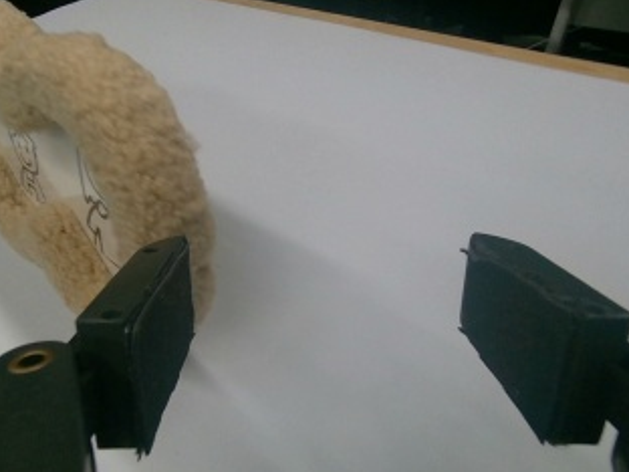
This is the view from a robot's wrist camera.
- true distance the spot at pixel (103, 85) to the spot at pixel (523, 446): 0.198 m
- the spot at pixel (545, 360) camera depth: 0.074 m
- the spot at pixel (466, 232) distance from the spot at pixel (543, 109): 0.156 m
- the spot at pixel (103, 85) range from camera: 0.134 m
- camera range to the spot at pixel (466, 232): 0.249 m
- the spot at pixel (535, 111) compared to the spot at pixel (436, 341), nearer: the spot at pixel (436, 341)
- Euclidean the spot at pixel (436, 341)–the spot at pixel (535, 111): 0.223 m
